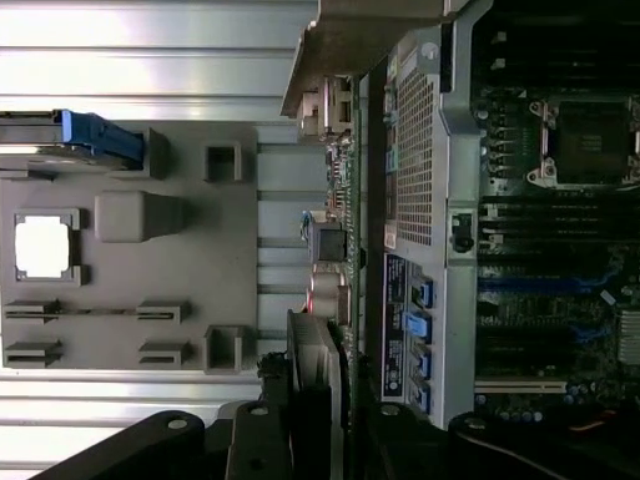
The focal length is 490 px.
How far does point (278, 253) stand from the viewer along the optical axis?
418 millimetres

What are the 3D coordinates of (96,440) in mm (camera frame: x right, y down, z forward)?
(-196, 176, 418)

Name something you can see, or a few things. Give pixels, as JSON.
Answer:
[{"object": "gpu", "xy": [334, 226]}]

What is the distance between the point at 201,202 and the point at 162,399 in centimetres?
17.5

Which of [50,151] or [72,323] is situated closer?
[50,151]

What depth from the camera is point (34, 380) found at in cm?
41.4

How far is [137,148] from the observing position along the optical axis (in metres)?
0.352

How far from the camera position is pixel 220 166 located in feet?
1.245

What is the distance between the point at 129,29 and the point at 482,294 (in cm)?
36.7

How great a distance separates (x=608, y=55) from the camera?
403mm

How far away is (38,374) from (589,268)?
477mm

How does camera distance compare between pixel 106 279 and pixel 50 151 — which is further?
pixel 106 279

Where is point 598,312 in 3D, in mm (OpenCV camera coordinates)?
(229, 60, 419)

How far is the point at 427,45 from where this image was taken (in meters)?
0.262

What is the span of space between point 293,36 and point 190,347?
27.5 centimetres

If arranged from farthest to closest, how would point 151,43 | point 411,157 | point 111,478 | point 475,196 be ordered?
point 151,43 → point 411,157 → point 475,196 → point 111,478

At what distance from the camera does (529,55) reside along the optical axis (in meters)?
0.397

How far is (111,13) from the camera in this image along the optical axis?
0.396 m
